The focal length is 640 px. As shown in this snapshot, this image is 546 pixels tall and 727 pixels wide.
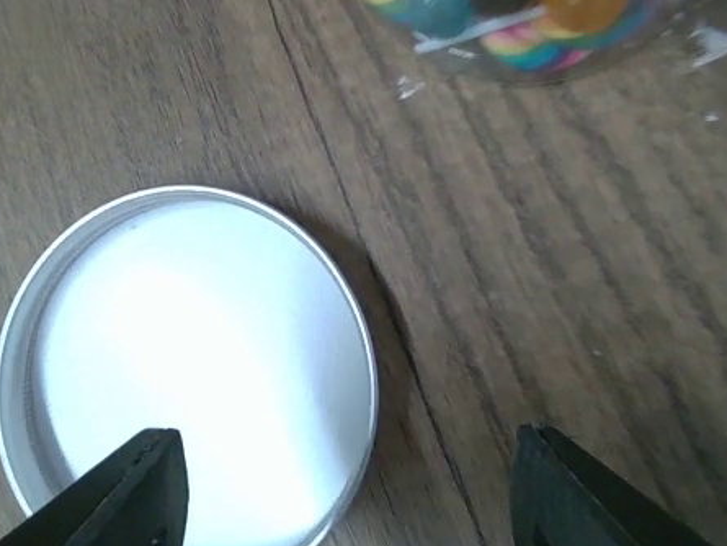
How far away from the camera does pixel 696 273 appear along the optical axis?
12.9 cm

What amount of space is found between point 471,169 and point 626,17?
41 mm

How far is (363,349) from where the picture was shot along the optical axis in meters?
0.129

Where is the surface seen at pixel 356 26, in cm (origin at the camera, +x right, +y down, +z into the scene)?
(-0.1, -5.6, 14.3)

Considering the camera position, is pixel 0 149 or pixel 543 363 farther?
pixel 0 149

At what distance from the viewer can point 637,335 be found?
0.427 feet

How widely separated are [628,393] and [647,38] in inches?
2.87

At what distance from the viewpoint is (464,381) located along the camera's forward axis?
13.5 cm

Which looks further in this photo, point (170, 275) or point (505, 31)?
point (170, 275)

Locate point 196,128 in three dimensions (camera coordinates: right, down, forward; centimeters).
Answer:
(-3.9, -3.4, 14.8)

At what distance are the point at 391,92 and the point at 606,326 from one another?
6.7 centimetres

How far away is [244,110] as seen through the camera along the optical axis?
0.479 ft

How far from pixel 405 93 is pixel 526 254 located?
0.044m

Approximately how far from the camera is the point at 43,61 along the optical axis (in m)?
0.155

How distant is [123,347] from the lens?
146mm

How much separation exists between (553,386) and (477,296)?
2.3cm

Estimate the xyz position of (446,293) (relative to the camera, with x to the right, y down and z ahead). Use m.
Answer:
(0.018, 0.004, 0.137)

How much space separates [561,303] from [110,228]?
0.333ft

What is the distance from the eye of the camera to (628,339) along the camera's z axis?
13.1 centimetres

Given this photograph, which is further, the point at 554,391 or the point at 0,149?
the point at 0,149

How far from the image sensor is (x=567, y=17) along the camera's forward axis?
0.372 ft
